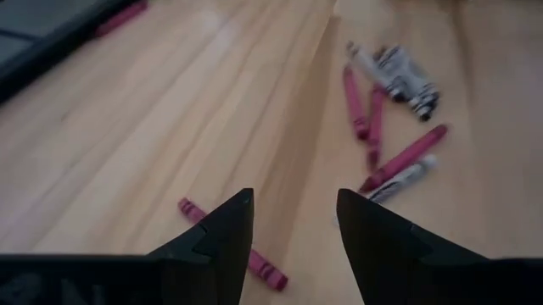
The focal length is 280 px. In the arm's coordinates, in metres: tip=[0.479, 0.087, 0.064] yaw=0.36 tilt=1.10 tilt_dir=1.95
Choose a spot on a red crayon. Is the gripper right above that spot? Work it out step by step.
Red crayon: at (260, 266)
Going straight down, the gripper lands at: (294, 261)
Offset right in the picture ~ -0.018 m
Offset up in the picture ~ -0.003 m
Picture right, in the arm's axes = (cos(yaw), sin(yaw)) = (cos(0.36), sin(0.36)) = (0.936, 0.352)
Picture up, in the arm's axes = (-sin(yaw), cos(yaw)) = (-0.352, 0.936)
Move = offset right * picture right + offset up * picture up = -0.018 * (0.936, 0.352) + (-0.003) * (-0.352, 0.936) = (-0.016, -0.009) m
New position = tip + move = (0.479, 0.087) + (-0.016, -0.009) = (0.463, 0.078) m
Length of the move = sqrt((-0.016)**2 + (-0.009)**2) = 0.018 m
Lined up (within 0.02 m)? 0.018 < 0.02, so yes
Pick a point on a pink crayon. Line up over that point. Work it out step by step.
Pink crayon: at (377, 92)
Going straight down, the gripper lands at: (294, 261)
Offset right in the picture ~ 0.077 m
Offset up in the picture ~ 0.138 m
Picture right, in the arm's axes = (cos(yaw), sin(yaw)) = (cos(0.36), sin(0.36)) = (0.936, 0.352)
Picture up, in the arm's axes = (-sin(yaw), cos(yaw)) = (-0.352, 0.936)
Move = offset right * picture right + offset up * picture up = 0.077 * (0.936, 0.352) + 0.138 * (-0.352, 0.936) = (0.023, 0.156) m
New position = tip + move = (0.479, 0.087) + (0.023, 0.156) = (0.502, 0.243) m
Length of the move = sqrt(0.023**2 + 0.156**2) = 0.158 m
Lined up already (within 0.02 m)? 0.158 >= 0.02, so no
